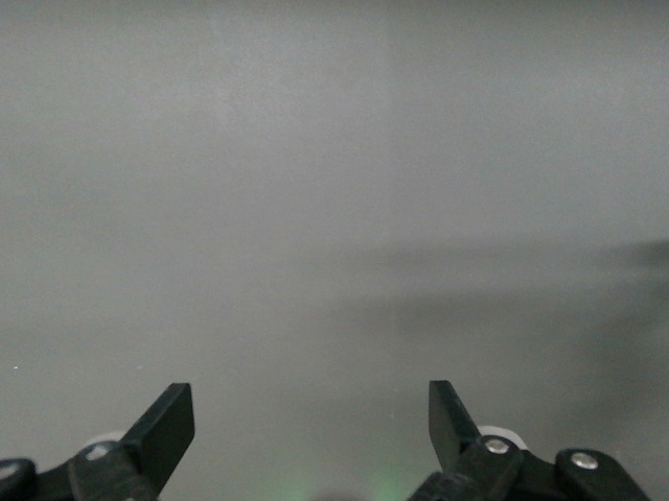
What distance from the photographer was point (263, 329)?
0.592 meters

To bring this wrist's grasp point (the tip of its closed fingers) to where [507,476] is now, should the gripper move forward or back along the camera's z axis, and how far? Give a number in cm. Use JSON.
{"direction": "back", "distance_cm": 7.0}

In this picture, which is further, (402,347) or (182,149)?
(402,347)

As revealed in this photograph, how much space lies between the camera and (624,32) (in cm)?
49.3

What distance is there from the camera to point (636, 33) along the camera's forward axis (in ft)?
1.617

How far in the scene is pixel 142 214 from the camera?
553 millimetres

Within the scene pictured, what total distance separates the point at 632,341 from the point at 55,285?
84.6cm

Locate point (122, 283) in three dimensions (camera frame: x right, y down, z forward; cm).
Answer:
(-30.8, 4.1, 57.7)

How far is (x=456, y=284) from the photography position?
0.572 meters

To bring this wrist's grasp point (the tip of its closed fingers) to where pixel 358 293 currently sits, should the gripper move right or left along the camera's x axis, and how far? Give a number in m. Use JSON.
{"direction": "right", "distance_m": 0.039}

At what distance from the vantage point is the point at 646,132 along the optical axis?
0.520 metres

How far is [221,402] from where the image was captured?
0.622 m

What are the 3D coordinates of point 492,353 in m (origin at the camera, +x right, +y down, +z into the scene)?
(0.230, 0.146, 0.598)

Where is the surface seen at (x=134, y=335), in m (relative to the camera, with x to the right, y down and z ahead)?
(-0.301, 0.120, 0.597)

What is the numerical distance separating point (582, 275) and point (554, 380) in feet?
0.550

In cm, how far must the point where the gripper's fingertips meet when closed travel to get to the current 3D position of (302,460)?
55.3

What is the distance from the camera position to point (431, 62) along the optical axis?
503 millimetres

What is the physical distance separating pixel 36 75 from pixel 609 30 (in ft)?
2.357

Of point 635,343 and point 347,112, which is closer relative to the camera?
point 347,112

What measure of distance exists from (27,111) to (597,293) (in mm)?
812

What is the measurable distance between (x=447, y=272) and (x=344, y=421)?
0.281 meters

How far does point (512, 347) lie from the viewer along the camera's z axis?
595mm

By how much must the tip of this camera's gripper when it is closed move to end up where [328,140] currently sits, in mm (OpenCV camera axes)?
(-1, -212, 363)

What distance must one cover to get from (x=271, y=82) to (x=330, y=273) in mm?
263
